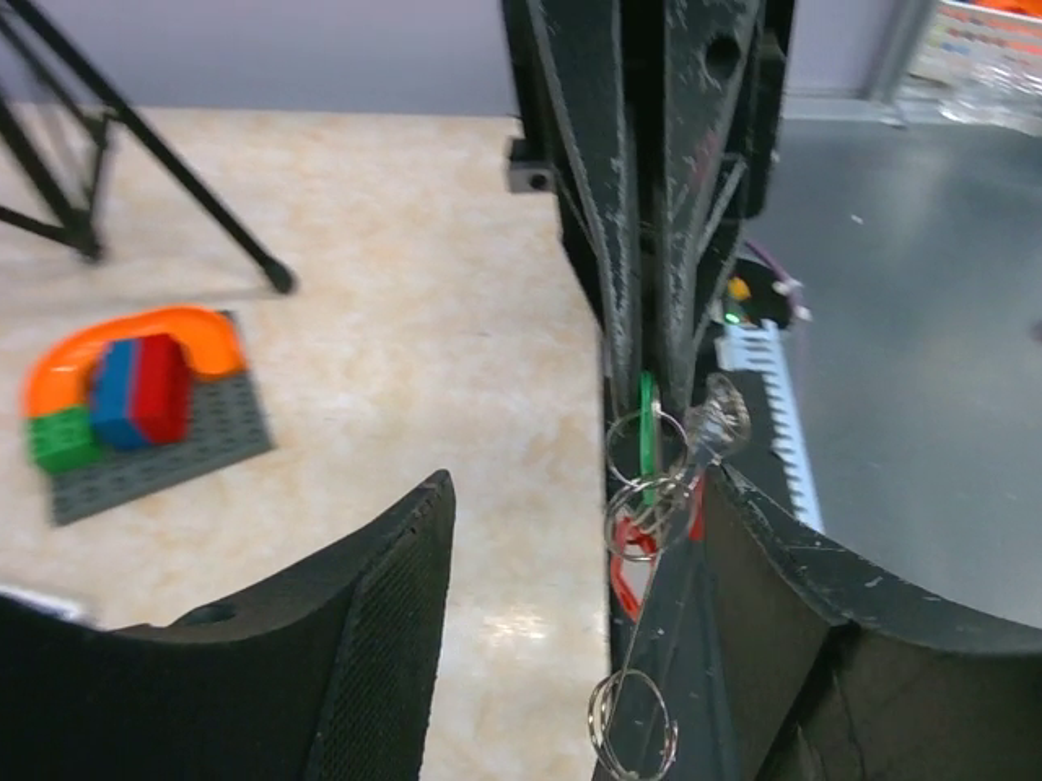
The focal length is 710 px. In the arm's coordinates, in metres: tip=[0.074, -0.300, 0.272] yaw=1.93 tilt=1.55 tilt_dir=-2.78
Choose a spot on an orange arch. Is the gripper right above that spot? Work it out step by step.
Orange arch: at (199, 326)
Where the gripper would land: (576, 753)
Gap right in the image ≈ -0.256 m
Gap up in the image ≈ 0.248 m
Image right, in the arm's axes = (cos(yaw), sin(yaw)) = (cos(1.93), sin(1.93)) = (-0.352, 0.936)
Image up, in the arm's axes = (-sin(yaw), cos(yaw)) = (-0.936, -0.352)
Move = gap right × image right + gap up × image up = -0.256 × (-0.352, 0.936) + 0.248 × (-0.936, -0.352) = (-0.142, -0.327) m
Target = tip + move = (0.074, -0.300) + (-0.142, -0.327) = (-0.068, -0.627) m
Distance to move = √((-0.142)² + (-0.327)²) = 0.357 m
Lined up (within 0.02 m)? 0.357 ≥ 0.02, so no
